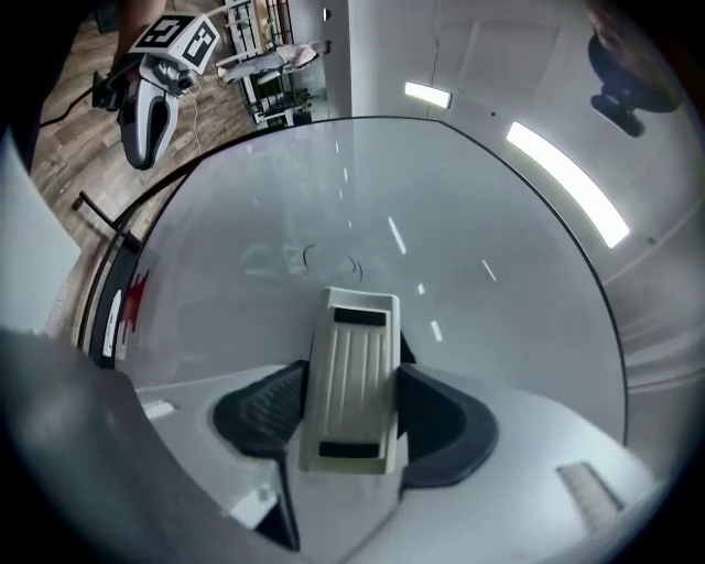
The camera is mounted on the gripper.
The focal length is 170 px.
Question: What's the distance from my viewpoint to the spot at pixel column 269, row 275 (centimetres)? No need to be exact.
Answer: It's 16 cm away.

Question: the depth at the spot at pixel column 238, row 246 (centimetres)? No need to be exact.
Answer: The spot at pixel column 238, row 246 sits about 18 cm away.

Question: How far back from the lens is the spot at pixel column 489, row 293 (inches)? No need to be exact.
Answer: Estimated at 6 in.

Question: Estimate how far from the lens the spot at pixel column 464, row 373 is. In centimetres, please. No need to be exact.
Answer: That's 12 cm.

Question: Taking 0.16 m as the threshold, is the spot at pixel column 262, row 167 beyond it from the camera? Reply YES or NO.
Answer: YES

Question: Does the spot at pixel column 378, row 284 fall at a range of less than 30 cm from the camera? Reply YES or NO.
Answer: YES

